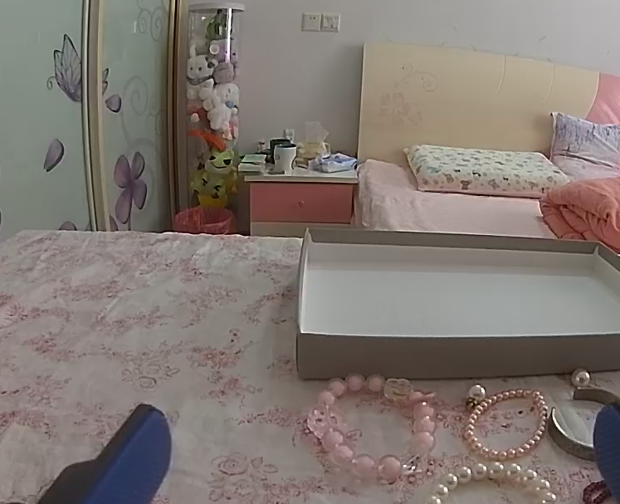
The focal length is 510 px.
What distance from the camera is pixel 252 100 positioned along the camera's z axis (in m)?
2.356

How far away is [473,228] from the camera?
1.585 m

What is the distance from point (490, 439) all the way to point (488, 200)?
1.733 meters

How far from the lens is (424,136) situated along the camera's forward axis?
230.2cm

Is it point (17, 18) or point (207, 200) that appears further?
point (207, 200)

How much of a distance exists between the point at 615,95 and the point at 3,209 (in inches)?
103.84

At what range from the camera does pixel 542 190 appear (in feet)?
6.268

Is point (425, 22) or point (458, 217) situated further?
point (425, 22)

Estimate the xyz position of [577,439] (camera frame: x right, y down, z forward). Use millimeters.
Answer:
(160, 115, 264)

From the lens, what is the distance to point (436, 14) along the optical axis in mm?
2180

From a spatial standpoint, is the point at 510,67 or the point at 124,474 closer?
the point at 124,474

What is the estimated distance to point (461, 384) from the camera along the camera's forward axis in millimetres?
325

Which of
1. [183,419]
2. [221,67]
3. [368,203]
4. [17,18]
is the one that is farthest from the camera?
[221,67]

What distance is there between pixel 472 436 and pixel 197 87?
2.123m

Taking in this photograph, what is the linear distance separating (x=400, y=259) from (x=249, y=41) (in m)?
2.046

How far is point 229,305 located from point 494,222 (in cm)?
140.9

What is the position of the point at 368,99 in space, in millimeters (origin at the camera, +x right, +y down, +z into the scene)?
(254, -702, 2262)

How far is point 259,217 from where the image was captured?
7.134 ft

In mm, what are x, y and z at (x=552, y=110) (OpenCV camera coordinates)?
(1163, -710, 2225)

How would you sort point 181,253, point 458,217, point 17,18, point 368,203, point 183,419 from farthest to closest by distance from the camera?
point 368,203 > point 458,217 > point 17,18 > point 181,253 > point 183,419

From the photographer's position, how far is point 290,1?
218.8 centimetres

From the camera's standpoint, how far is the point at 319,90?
7.648 ft

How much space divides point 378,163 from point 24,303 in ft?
6.630
